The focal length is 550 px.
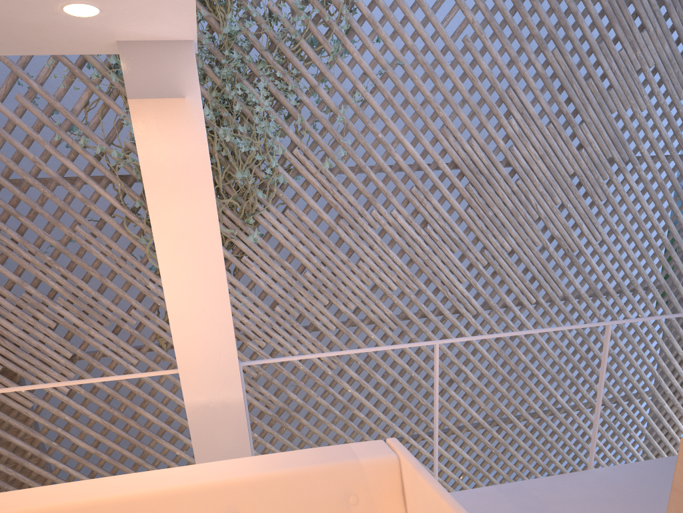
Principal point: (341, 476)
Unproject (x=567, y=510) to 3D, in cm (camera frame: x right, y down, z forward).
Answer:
(67, 10, 162)

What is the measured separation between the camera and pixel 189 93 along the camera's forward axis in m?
1.15

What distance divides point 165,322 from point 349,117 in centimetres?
225

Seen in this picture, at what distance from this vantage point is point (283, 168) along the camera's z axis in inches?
107

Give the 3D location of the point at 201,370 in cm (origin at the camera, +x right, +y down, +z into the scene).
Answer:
(-35, -27, 137)

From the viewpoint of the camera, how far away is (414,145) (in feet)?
9.51

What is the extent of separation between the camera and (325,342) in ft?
14.5

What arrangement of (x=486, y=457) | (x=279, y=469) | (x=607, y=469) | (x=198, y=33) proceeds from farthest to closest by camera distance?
(x=486, y=457), (x=198, y=33), (x=607, y=469), (x=279, y=469)

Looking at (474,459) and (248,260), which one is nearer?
(248,260)

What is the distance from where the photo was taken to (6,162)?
2.32m

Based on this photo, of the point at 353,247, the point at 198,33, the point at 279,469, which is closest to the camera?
the point at 279,469

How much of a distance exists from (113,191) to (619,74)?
3167 mm

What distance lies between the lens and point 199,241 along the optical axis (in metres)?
1.26

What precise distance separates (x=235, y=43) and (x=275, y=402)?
165 centimetres

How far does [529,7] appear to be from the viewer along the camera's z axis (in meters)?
3.83

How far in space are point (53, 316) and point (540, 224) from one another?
12.2 feet

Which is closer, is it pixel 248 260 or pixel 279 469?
pixel 279 469

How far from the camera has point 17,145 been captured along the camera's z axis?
2314 millimetres

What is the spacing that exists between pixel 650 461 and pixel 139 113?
1813mm

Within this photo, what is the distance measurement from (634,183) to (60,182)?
10.5ft

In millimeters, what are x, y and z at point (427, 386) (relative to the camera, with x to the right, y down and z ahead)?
(533, -561, 3386)

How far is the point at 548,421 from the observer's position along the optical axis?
3.80m
